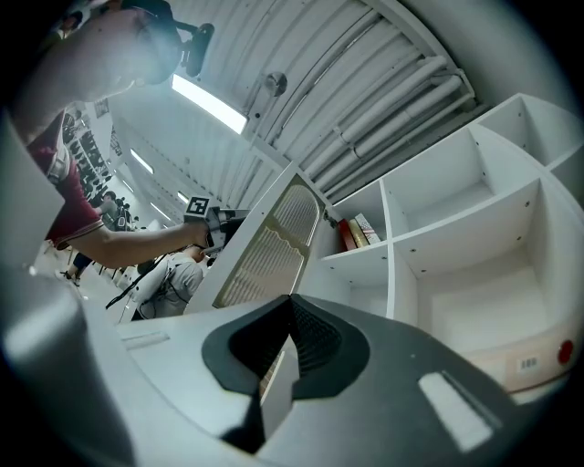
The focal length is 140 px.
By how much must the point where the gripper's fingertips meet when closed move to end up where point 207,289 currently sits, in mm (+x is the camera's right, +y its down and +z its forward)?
(-207, 99, 192)

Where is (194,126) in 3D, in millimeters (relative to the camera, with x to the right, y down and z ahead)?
(-1531, -1610, 1583)

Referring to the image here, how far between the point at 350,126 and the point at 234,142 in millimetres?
1585

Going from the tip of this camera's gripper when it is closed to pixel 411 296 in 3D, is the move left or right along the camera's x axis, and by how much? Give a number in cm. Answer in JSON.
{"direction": "right", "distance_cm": 32.9}

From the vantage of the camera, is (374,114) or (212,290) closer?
(212,290)

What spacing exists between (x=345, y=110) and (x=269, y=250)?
1435 millimetres

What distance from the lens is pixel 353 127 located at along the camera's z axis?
32.32 inches

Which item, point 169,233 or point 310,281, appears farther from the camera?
point 310,281

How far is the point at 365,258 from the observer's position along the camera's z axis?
0.39 metres

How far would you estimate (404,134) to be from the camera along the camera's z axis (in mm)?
714

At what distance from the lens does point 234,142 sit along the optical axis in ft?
5.49

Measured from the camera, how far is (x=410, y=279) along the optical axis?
310 millimetres

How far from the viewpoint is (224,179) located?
2.33 metres

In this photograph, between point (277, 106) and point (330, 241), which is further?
point (277, 106)

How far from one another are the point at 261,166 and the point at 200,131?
1.19 meters

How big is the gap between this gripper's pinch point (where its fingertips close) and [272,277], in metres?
0.32

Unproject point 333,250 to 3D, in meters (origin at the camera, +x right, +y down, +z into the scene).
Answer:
(0.178, 0.093, 0.587)

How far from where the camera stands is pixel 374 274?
42.9 cm

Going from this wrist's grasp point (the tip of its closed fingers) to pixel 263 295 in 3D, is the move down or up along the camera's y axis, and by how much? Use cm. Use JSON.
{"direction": "down", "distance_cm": 13.7}

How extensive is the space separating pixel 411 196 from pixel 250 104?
1.73m

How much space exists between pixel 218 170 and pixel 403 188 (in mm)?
2645

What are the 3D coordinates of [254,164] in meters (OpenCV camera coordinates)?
(-0.569, -0.952, 1.883)

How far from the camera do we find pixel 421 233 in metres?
0.24

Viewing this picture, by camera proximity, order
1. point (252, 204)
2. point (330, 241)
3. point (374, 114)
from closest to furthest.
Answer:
point (330, 241) → point (374, 114) → point (252, 204)

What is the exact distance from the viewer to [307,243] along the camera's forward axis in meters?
0.52

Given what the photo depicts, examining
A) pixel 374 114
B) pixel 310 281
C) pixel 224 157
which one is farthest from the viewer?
pixel 224 157

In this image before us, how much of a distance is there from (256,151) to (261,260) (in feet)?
4.90
